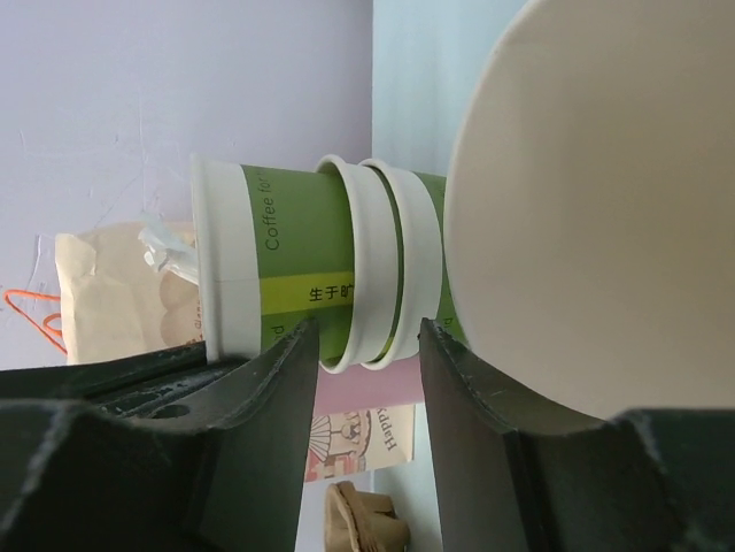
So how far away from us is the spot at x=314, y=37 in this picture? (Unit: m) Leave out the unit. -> 0.519
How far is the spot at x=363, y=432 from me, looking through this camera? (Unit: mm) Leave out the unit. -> 391
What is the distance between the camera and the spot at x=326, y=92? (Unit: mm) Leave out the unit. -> 530
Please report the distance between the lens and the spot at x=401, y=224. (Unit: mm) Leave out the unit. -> 164
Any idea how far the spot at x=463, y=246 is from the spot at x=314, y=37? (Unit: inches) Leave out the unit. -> 19.0
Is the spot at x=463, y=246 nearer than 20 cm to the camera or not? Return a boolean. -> True
